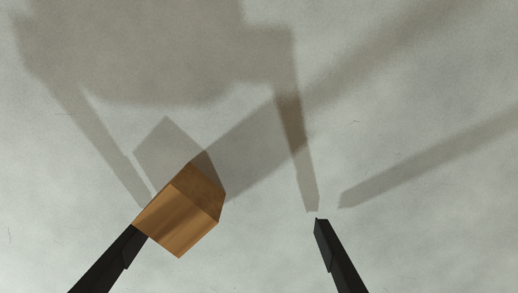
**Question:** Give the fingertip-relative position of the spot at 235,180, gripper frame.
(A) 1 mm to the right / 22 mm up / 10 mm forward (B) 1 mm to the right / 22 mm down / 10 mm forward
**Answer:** A

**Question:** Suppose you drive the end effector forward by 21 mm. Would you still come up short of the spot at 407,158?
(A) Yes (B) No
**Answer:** B

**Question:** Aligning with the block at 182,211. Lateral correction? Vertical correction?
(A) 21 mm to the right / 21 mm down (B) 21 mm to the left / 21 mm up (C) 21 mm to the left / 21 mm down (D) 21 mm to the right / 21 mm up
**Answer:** B

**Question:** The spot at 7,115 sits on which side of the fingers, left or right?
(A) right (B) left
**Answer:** B

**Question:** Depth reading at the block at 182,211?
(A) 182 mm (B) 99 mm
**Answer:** B

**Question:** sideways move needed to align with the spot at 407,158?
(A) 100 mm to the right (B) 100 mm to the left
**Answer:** A

